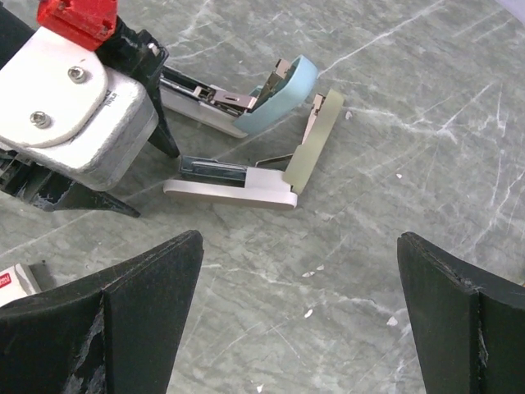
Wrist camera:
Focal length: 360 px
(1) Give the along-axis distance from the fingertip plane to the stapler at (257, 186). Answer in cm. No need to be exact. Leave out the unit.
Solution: 11
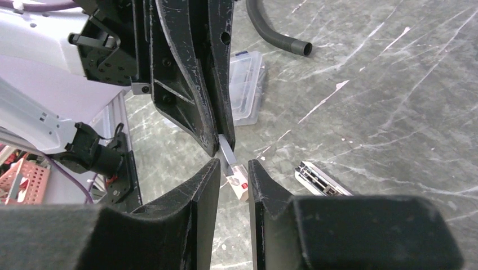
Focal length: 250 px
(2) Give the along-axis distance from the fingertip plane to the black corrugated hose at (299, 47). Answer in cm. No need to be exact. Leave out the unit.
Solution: 30
